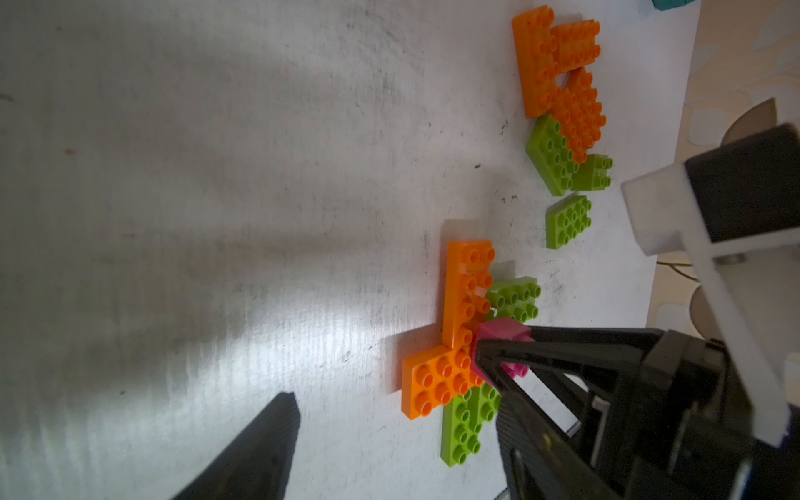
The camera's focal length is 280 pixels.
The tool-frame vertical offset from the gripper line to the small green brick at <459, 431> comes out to 111 millimetres down.
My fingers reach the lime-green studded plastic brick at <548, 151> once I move 115 millimetres to the right, 54 millimetres up and 160 millimetres forward.
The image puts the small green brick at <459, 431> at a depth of 200 millimetres.
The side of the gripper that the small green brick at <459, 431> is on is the right.
